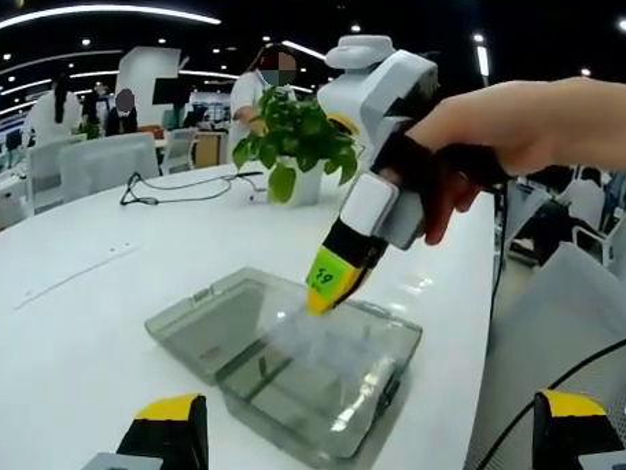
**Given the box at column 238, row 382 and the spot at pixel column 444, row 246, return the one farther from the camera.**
the spot at pixel column 444, row 246

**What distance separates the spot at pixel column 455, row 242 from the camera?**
615 millimetres

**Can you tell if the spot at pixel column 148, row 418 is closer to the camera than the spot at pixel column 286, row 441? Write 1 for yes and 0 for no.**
1

